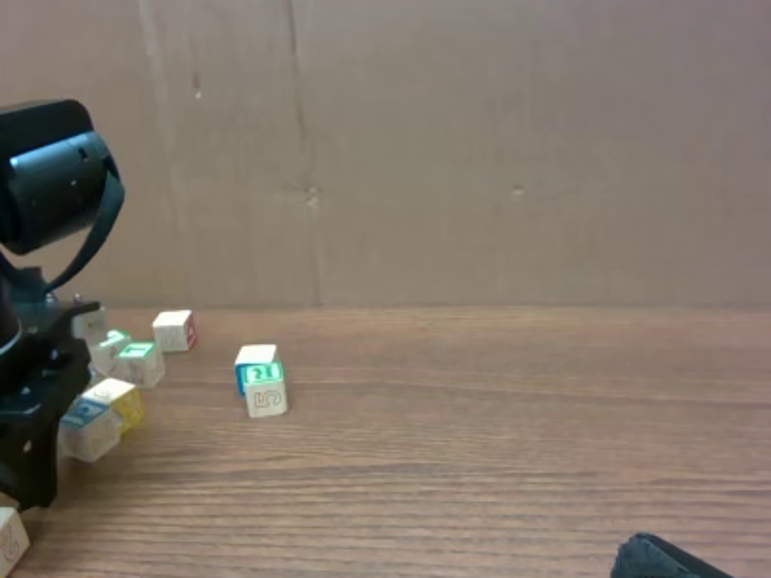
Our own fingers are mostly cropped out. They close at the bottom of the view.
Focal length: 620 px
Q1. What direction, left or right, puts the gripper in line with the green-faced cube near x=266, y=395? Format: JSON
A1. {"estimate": "left"}

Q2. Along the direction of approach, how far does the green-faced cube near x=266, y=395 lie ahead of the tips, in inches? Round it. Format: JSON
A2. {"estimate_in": 13}

